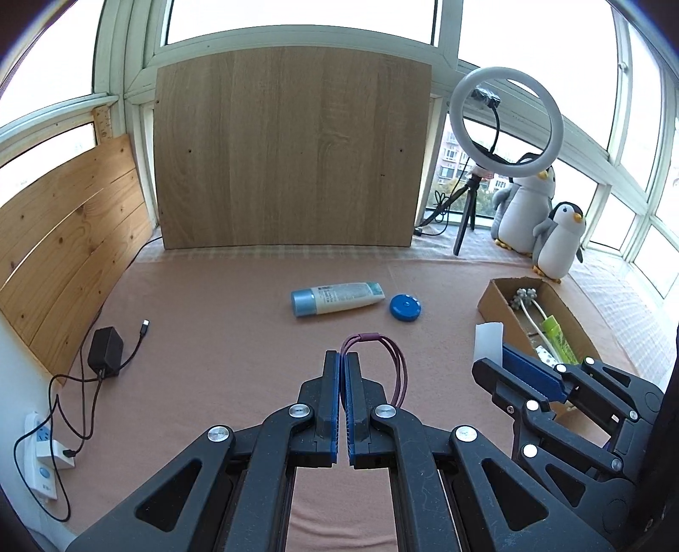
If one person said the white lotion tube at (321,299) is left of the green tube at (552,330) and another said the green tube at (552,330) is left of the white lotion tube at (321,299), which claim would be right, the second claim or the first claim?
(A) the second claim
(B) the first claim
(B)
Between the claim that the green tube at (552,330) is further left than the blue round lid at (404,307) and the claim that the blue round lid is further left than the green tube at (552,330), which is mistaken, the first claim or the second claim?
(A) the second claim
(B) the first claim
(B)
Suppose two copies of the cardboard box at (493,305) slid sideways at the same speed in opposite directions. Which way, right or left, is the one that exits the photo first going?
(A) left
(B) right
(B)
